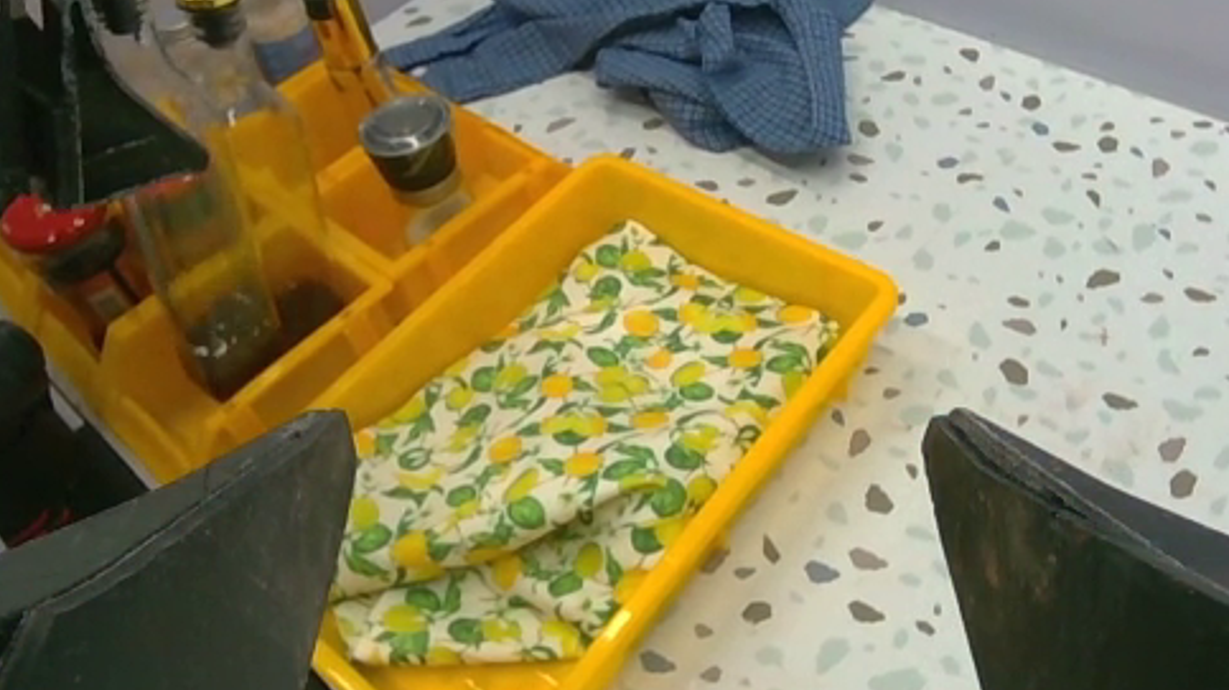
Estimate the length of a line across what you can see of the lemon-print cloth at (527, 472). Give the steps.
Real span: about 32.7 cm
Edges: (373, 662), (696, 266)
Apparent span = sqrt((696 - 373)^2 + (662 - 266)^2) = 511 px
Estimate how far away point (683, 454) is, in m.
0.55
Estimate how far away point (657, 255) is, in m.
0.71
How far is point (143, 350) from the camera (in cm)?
64.6
